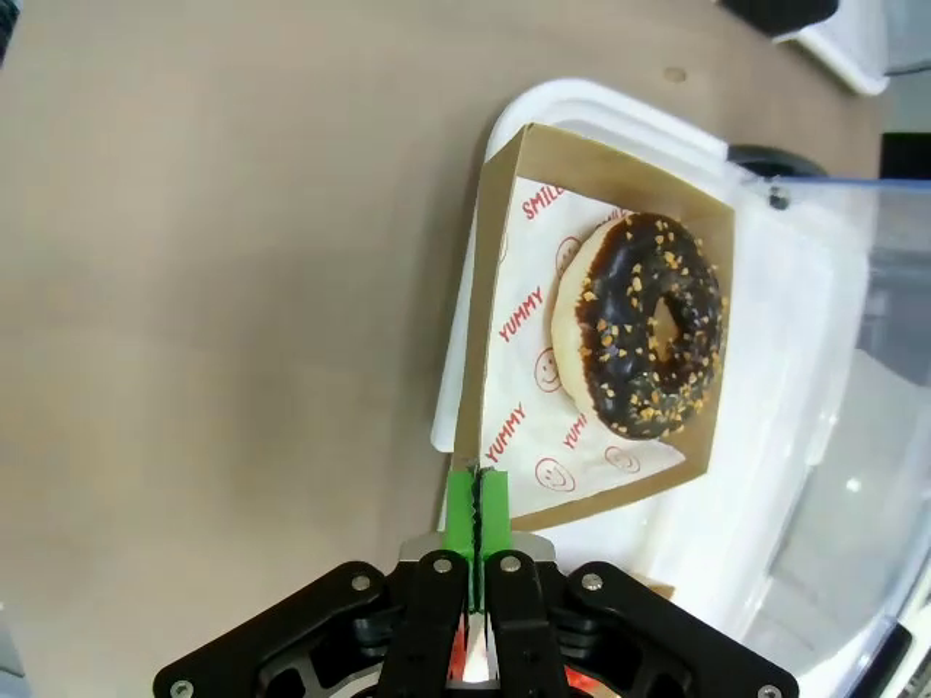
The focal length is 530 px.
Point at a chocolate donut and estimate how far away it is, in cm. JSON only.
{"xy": [618, 342], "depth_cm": 17.5}
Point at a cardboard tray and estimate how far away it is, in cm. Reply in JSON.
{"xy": [495, 247], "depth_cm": 15.0}
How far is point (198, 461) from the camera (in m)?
0.231
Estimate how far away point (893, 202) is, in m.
0.169
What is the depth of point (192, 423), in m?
0.227
